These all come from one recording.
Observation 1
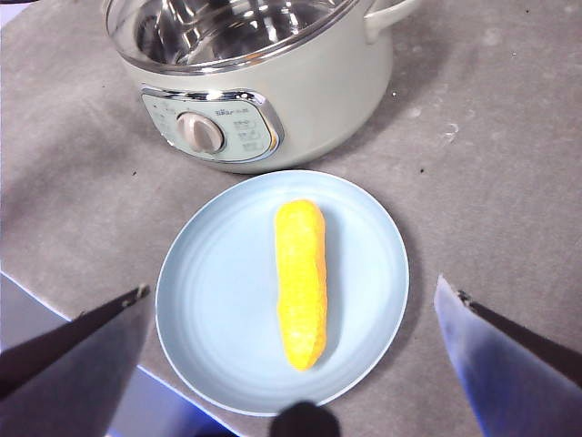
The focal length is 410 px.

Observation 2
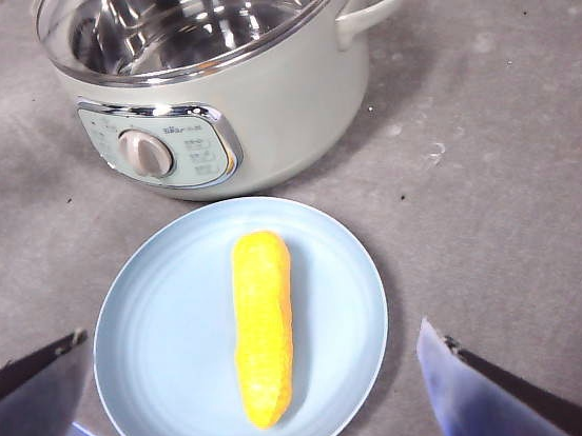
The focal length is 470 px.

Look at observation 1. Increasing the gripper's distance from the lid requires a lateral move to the right.
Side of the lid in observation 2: left.
